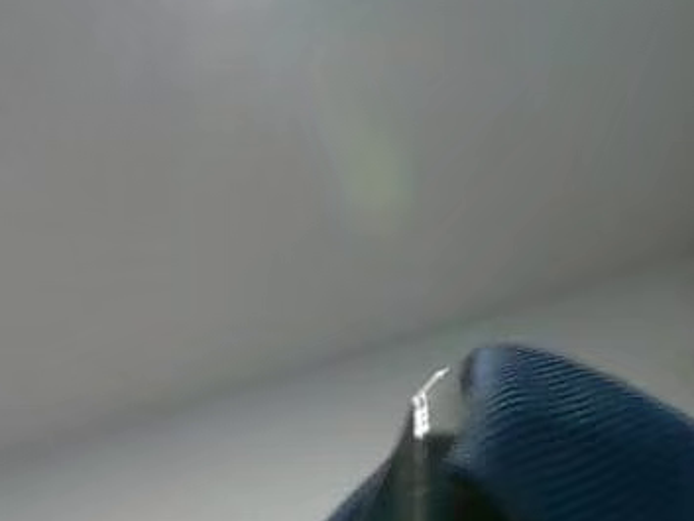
distance from camera to pixel [529, 419] = 94mm.
pixel [533, 445] camera depth = 90mm.
depth reading for pixel [659, 461] = 91mm.
